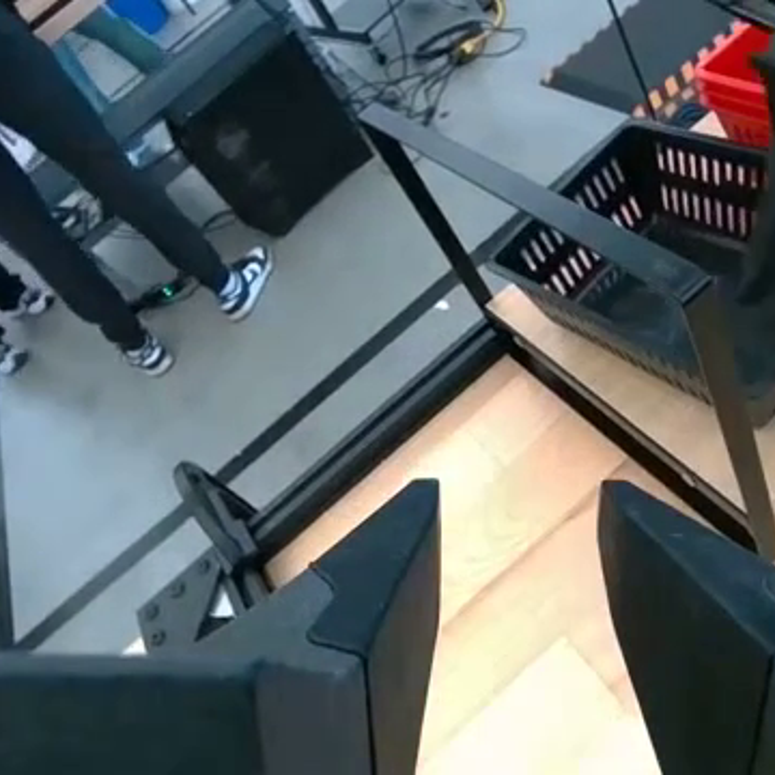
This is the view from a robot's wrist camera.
What's the fingertip-to-target distance if the target is the black basket seen at [670, 181]? I need it in centimetres. 31.4 centimeters
On which side, left or right, of the fingers is the red basket seen at [728, 85]? right
Up or down, and how much, to bring the fingers in line with the red basket seen at [728, 85] in the wrist camera picture? I need it in centimetres. up 8.2 centimeters
I need the approach-axis distance from the fingertips to the red basket seen at [728, 85]. I need it in centimetres. 26.9 centimeters
